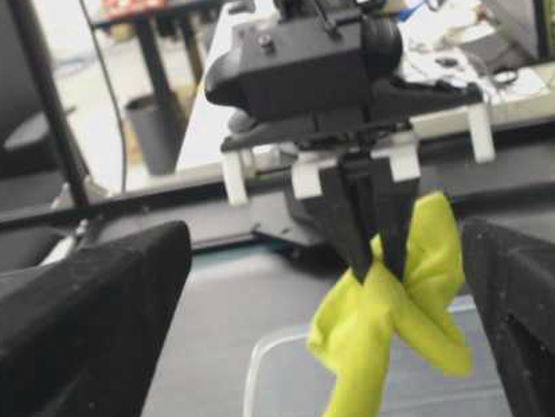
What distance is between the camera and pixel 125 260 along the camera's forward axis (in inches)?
5.18

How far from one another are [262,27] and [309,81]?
4.6 centimetres

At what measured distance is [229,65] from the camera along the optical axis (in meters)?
0.451

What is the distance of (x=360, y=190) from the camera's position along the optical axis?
47.4 centimetres

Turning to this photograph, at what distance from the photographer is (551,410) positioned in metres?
0.122

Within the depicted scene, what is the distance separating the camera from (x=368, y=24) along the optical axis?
1.465 feet

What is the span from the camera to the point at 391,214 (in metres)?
0.452

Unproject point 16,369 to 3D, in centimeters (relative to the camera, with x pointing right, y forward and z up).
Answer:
(-2.9, 9.9, -1.8)

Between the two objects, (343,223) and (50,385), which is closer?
(50,385)

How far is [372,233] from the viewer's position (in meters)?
0.469

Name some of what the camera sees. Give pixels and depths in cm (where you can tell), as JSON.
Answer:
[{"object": "towel", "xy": [387, 311], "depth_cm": 38.7}, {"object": "container", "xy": [288, 410]}]

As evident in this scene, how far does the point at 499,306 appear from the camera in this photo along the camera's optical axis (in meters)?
0.141

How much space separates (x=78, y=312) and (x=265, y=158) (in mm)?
800

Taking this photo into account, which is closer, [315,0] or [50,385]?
[50,385]

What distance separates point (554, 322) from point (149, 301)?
6.5cm

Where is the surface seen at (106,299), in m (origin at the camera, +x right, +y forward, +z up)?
(-0.024, 0.125, -0.013)

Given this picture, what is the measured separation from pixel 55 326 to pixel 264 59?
345 mm
